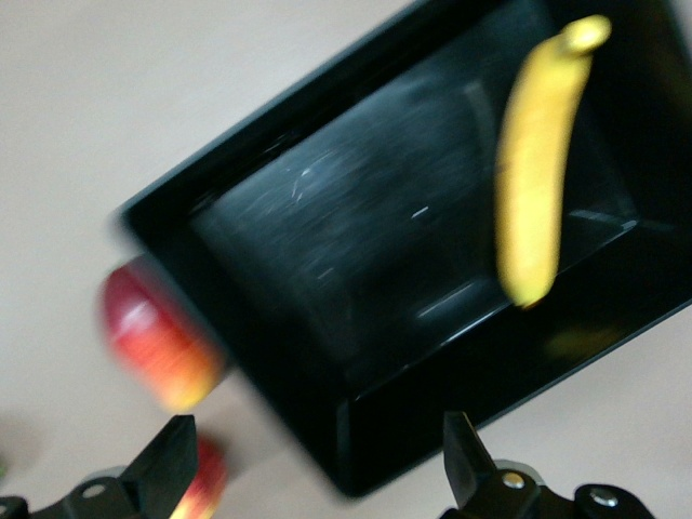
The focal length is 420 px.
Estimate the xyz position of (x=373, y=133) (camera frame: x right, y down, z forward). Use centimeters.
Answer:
(1.8, -10.0, 31.9)

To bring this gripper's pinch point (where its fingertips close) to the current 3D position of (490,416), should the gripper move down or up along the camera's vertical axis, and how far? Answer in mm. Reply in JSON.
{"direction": "down", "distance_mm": 37}

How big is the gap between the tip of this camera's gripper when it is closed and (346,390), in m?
0.214

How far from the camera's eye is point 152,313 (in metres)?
0.290

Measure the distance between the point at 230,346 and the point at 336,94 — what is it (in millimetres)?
181

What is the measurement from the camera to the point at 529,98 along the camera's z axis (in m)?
0.284

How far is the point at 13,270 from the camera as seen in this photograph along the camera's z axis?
1.075 ft

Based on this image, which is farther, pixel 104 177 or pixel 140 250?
pixel 104 177

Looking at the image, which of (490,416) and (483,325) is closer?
(490,416)

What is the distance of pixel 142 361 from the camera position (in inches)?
11.72

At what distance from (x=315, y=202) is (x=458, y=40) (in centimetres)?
16.0

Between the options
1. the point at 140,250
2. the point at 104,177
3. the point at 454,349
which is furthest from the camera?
the point at 454,349

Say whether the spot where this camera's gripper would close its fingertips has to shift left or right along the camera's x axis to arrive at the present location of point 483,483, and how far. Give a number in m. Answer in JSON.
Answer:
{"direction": "right", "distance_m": 0.045}

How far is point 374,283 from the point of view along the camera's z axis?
35.0 cm

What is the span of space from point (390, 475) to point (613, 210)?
27.7 centimetres

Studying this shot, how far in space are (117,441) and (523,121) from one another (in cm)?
42.7

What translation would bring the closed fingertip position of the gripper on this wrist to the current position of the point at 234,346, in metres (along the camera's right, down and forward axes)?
(-0.062, -0.011, 0.098)

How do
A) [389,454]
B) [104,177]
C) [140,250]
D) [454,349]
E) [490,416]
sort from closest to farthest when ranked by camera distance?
[140,250] → [490,416] → [389,454] → [104,177] → [454,349]

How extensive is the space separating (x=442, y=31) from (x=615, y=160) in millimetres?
171

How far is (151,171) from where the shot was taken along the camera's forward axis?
1.040 ft

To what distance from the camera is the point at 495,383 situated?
29.5cm

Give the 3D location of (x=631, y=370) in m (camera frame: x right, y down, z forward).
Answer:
(0.267, 0.100, 0.392)

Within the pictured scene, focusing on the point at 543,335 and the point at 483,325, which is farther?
the point at 483,325

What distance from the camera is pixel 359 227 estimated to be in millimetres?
337

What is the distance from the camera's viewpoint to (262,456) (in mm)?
389

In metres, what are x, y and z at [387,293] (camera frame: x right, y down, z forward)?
(0.032, 0.025, 0.353)

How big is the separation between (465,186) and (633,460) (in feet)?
1.098
